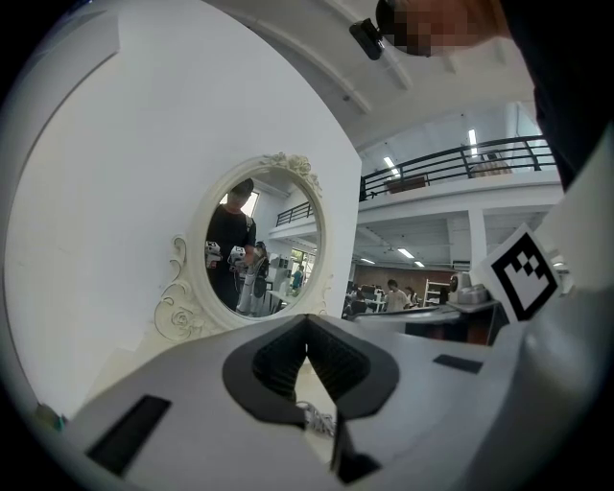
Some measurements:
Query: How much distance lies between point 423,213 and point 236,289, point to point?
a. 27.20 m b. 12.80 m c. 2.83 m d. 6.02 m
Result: c
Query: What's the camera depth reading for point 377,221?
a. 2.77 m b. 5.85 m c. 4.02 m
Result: a
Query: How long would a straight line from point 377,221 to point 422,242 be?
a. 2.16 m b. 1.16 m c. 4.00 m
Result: a
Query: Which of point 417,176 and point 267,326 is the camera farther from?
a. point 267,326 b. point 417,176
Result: b
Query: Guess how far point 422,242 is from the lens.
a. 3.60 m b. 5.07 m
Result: a
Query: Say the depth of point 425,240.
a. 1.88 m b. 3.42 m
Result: b
